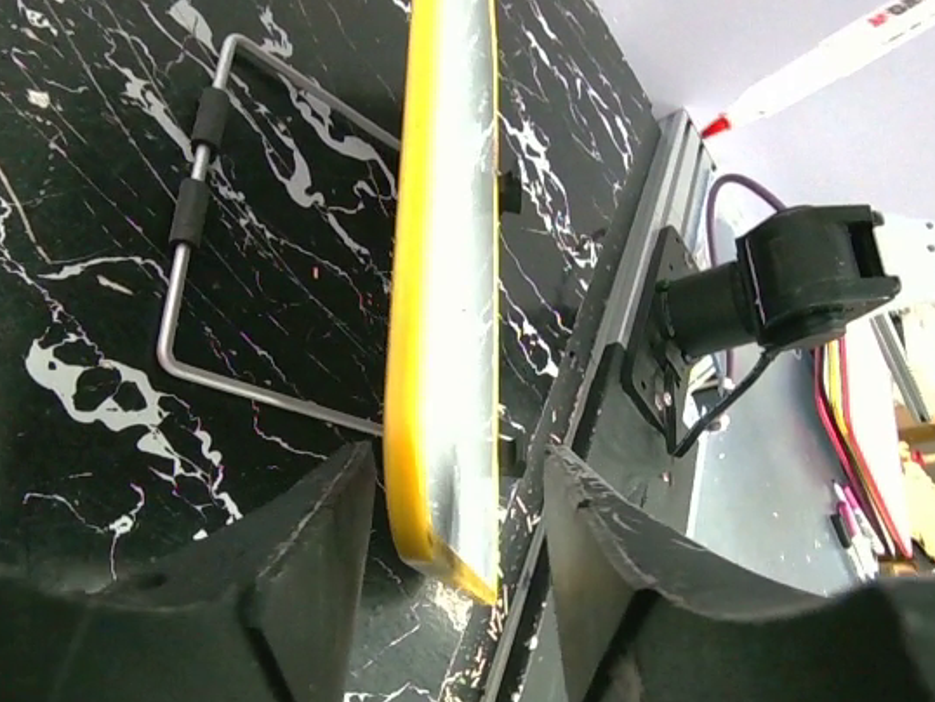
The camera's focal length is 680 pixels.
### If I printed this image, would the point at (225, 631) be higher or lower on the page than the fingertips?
lower

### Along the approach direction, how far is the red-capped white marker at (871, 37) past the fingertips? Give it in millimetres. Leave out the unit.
86

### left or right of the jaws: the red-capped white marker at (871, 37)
right

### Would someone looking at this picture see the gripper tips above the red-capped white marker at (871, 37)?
no

